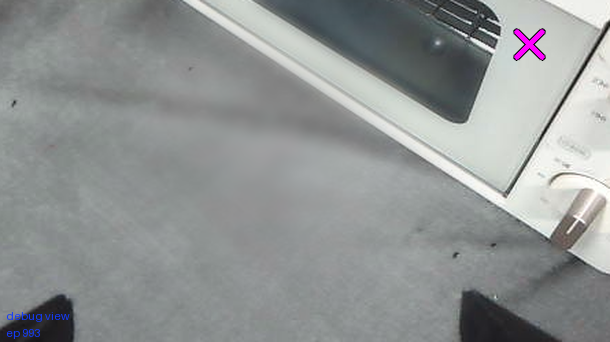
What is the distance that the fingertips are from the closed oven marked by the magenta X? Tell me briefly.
Distance is 0.171 meters.

